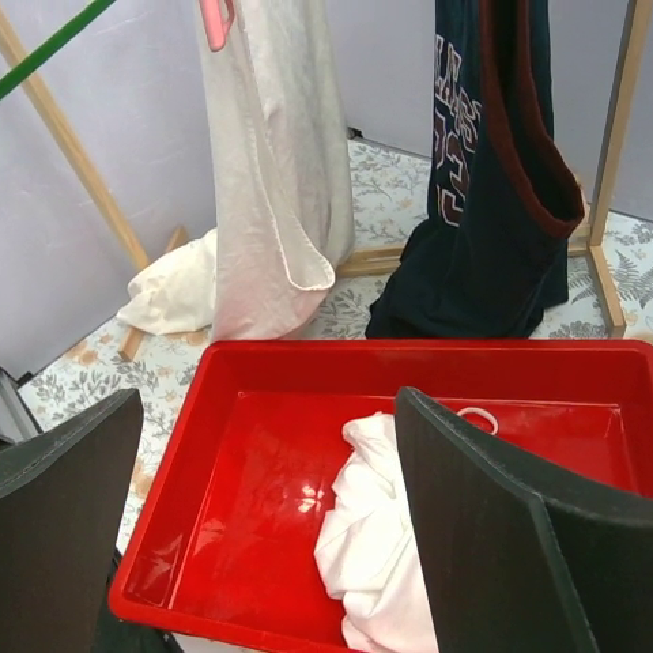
Query: Would the navy sleeveless jersey remain out ahead of the end effector after it moves 7.1 inches forward? (Y/N)
Result: Y.
Query: How far is the garment seen at (366, 551) from the end effector fingertips? Round it. Use a full sentence.
Result: The separation between the fingertips and the garment seen at (366, 551) measures 14 inches.
Query: My fingers vs the navy sleeveless jersey: how far apart, left to right? Round it. Use a full sentence.
Result: The off-center distance of the navy sleeveless jersey from the gripper centerline is 7 inches to the right.
